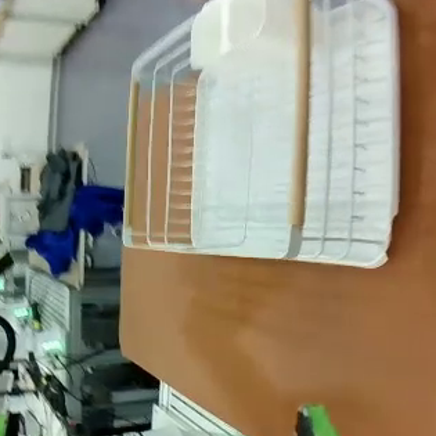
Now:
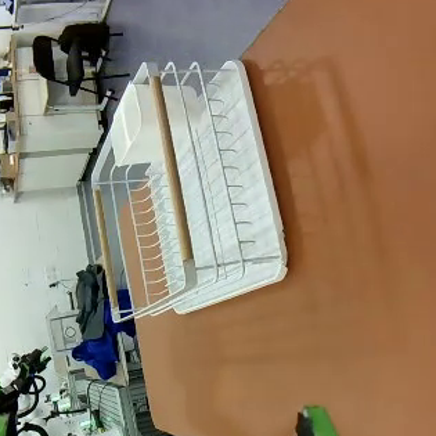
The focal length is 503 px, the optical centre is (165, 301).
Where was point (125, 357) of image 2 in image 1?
[84, 258]
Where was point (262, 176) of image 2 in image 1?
[388, 144]
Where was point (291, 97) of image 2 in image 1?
out of view
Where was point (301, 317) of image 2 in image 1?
[385, 317]
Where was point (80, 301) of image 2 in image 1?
[45, 186]
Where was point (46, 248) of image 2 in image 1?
[8, 117]
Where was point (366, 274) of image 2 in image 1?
out of view
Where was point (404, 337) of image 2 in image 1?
out of view
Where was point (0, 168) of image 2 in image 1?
out of view
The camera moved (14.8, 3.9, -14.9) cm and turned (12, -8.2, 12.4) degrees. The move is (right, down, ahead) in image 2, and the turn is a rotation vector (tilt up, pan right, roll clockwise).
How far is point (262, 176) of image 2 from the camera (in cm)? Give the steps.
Same point in image 1: (388, 144)
Lens distortion: too large to triangulate
Estimated depth ~ 61.3 cm
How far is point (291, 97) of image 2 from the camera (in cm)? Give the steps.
Same point in image 1: out of view, so can't triangulate
Estimated depth ~ 55.8 cm
